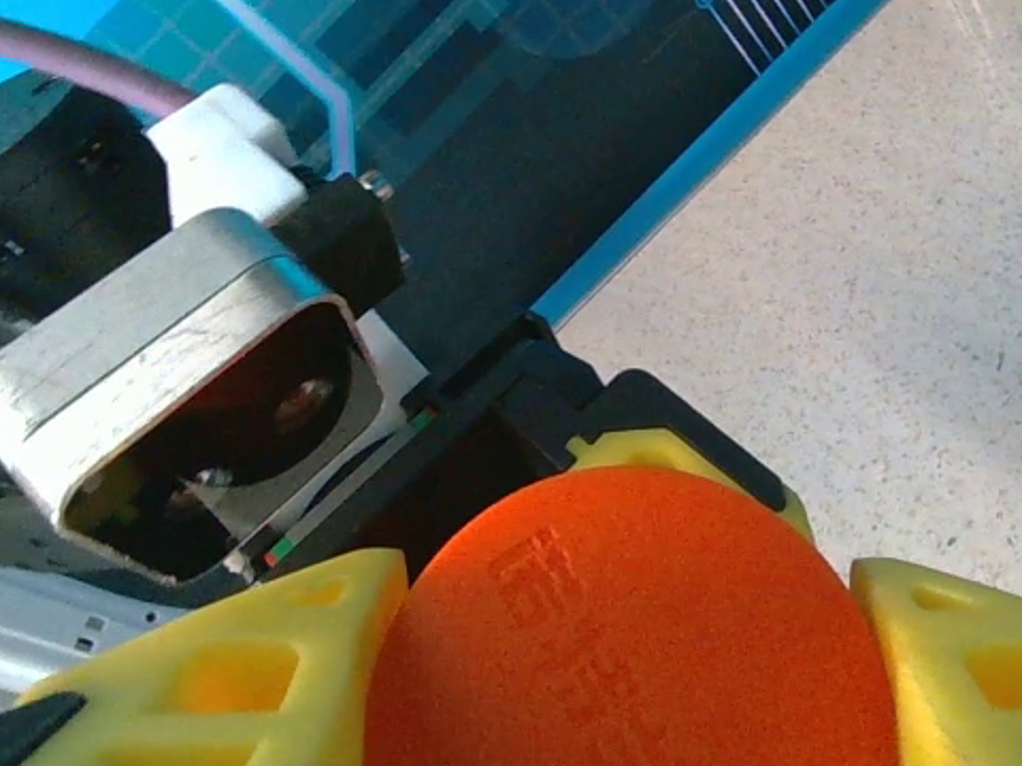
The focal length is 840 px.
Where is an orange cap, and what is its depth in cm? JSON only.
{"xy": [627, 628], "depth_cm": 7.6}
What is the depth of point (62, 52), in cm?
14.1
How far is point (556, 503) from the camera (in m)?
0.083
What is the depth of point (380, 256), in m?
0.133
